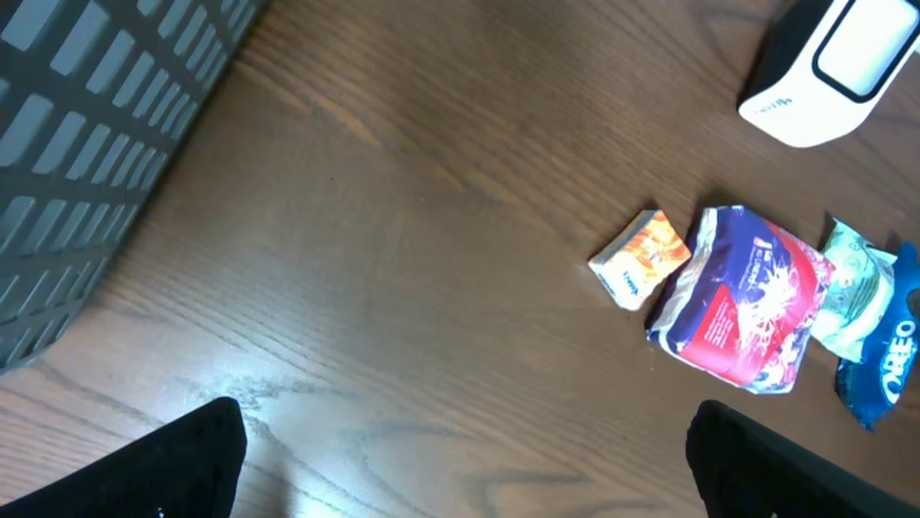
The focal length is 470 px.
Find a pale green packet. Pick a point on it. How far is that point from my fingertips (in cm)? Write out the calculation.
Where the fingertips would meet: at (458, 425), depth ~ 9.5 cm
Pale green packet: at (860, 292), depth ~ 42.7 cm
Forward = object depth - fingertip depth = 42.7 - 9.5 = 33.2 cm
Right of the fingertips ~ 36.8 cm
Down from the fingertips ~ -0.3 cm
Total distance = sqrt(forward**2 + right**2 + down**2) = sqrt(33.2**2 + 36.8**2 + (-0.3)**2) = 49.6 cm
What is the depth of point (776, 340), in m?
0.385
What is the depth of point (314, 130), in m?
0.354
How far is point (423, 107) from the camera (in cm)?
37.2
